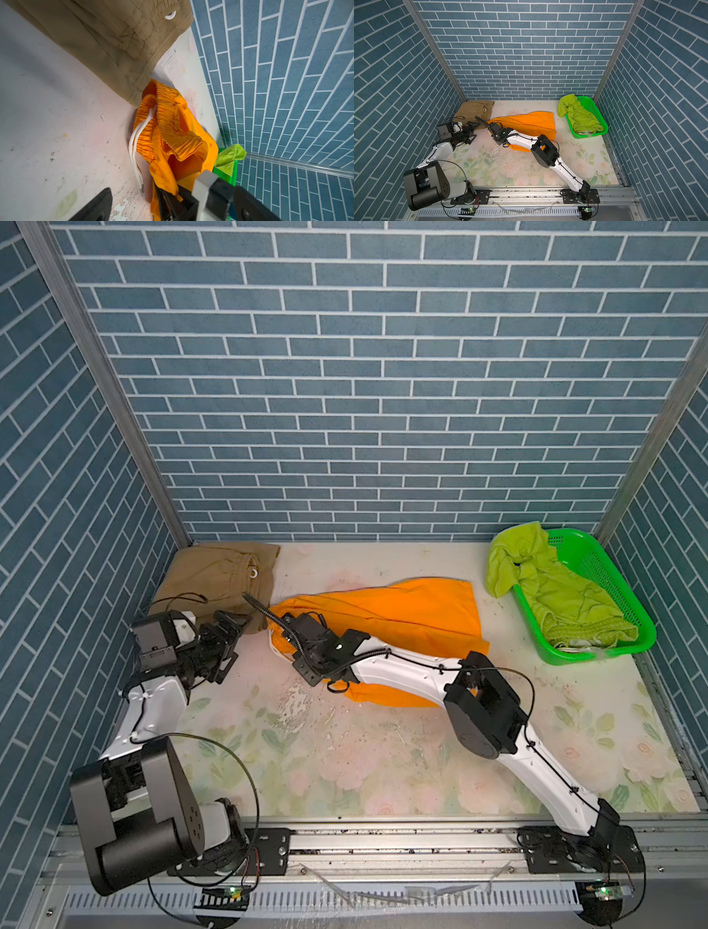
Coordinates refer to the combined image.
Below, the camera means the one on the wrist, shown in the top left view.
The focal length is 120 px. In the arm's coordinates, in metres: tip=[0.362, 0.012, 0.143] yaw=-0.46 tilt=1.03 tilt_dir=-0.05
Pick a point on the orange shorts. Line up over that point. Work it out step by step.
Orange shorts: pixel (172, 134)
Where the gripper would land: (87, 154)
Offset right in the picture: about 0.077 m
Offset up in the picture: about 0.020 m
Picture right, in the arm's axes = (cos(yaw), sin(yaw)) = (cos(-0.46), sin(-0.46)) = (0.896, -0.444)
Picture up, in the arm's axes = (-sin(yaw), cos(yaw)) = (0.444, 0.896)
Move = offset right * picture right + offset up * picture up = 0.077 * (0.896, -0.444) + 0.020 * (0.444, 0.896) = (0.078, -0.016) m
Goal = tip + move = (0.362, 0.012) + (0.078, -0.016) = (0.440, -0.004) m
Length of the move = sqrt(0.078^2 + (-0.016)^2) = 0.080 m
Lined up already (within 0.02 m)? 0.080 >= 0.02, so no
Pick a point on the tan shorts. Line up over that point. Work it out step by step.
Tan shorts: pixel (107, 47)
Where the gripper would land: (87, 154)
Offset right in the picture: about 0.022 m
Offset up in the picture: about 0.128 m
Picture right, in the arm's axes = (cos(yaw), sin(yaw)) = (cos(-0.46), sin(-0.46)) = (0.896, -0.444)
Picture up, in the arm's axes = (-sin(yaw), cos(yaw)) = (0.444, 0.896)
Move = offset right * picture right + offset up * picture up = 0.022 * (0.896, -0.444) + 0.128 * (0.444, 0.896) = (0.077, 0.105) m
Goal = tip + move = (0.362, 0.012) + (0.077, 0.105) = (0.439, 0.117) m
Length of the move = sqrt(0.077^2 + 0.105^2) = 0.130 m
Lined up already (within 0.02 m)? 0.130 >= 0.02, so no
